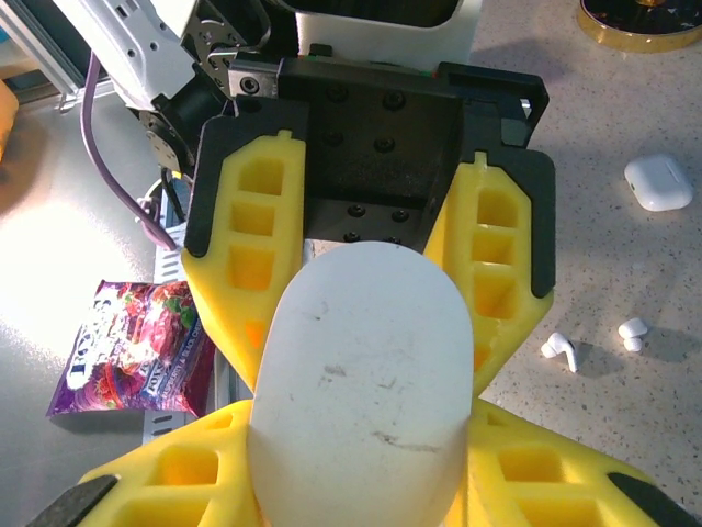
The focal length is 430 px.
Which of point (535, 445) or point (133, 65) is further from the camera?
point (133, 65)

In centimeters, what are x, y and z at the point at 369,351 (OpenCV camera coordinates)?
(0.3, 1.5, 7.9)

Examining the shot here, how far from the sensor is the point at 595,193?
41.7 cm

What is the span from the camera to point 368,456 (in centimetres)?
7.3

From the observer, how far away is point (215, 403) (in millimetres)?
374

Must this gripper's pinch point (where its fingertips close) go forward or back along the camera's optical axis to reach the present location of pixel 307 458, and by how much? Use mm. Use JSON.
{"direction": "back", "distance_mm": 20}

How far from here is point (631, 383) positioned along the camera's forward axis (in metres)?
0.328

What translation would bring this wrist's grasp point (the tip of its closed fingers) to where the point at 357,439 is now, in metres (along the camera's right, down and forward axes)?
(-0.001, -0.005, -0.020)

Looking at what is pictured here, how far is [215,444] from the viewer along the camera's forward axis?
2.83 inches

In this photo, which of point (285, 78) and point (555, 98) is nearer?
point (285, 78)

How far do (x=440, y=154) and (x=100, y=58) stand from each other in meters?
0.326

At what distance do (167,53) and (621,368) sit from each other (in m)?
0.432

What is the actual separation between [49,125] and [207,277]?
2.364 ft

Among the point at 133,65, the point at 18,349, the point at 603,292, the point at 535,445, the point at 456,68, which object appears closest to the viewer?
the point at 535,445

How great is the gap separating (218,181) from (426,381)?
0.222ft

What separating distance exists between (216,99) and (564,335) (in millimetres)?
362

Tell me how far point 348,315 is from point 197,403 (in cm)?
32.4

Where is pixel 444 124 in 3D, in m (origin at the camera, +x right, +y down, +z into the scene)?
(0.027, -0.042, 0.127)

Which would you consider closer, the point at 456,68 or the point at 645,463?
the point at 456,68

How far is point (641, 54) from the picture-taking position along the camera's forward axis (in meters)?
0.499

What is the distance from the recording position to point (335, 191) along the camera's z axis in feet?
0.490

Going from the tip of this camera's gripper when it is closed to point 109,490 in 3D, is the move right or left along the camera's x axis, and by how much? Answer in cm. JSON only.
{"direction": "left", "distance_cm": 3.5}

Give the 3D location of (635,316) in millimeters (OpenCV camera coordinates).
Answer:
(235, 40, 353)

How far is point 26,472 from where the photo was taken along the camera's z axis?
1.239ft

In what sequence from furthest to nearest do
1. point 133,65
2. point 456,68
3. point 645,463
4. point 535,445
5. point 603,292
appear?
point 603,292
point 133,65
point 645,463
point 456,68
point 535,445

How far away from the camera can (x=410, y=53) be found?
0.422ft

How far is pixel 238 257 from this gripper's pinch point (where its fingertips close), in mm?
48
